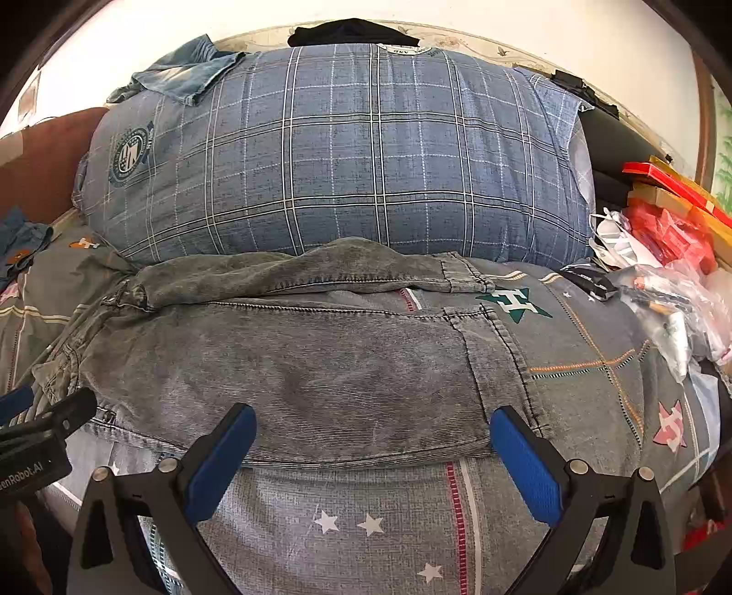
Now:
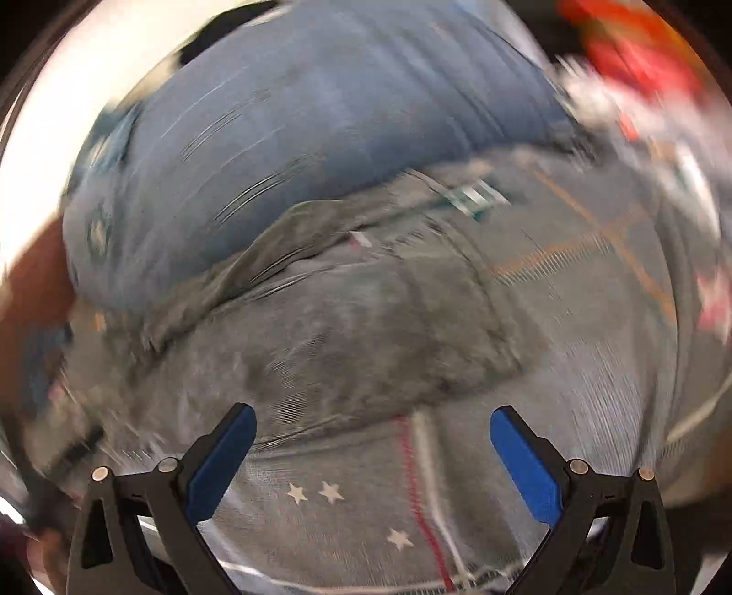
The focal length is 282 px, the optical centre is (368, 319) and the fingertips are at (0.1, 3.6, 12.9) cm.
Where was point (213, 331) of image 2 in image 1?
[233, 321]
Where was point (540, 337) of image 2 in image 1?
[559, 425]
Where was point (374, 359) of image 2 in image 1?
[431, 410]
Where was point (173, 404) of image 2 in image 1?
[160, 377]
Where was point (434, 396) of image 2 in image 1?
[481, 452]
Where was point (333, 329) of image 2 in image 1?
[389, 371]
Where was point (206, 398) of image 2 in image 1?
[215, 390]
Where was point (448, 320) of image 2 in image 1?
[495, 394]
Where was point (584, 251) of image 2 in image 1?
[589, 369]
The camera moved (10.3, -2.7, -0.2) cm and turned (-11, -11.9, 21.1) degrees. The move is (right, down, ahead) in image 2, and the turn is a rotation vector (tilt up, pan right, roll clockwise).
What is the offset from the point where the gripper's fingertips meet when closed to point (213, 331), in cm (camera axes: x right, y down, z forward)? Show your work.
In image 1: (233, 321)
Lens distortion: too large to triangulate
Estimated depth: about 30.2 cm
Right of the camera: about -18.6 cm
Down from the camera: about 1.5 cm
From the fingertips = (right, down, depth) - fingertips = (-18.6, 1.5, 30.2) - (0.1, 3.6, 12.9) = (-18.7, -2.1, 17.3) cm
Would closing now pinch that exact spot? no
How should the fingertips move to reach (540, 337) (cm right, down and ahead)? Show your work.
In image 1: (559, 425)
Lens distortion: too large to triangulate
Estimated depth: about 16.1 cm
Right of the camera: about 11.4 cm
Down from the camera: about 1.2 cm
From the fingertips = (right, down, depth) - fingertips = (11.4, 1.2, 16.1) - (0.1, 3.6, 12.9) = (11.3, -2.4, 3.2) cm
Would closing now pinch that exact spot? no
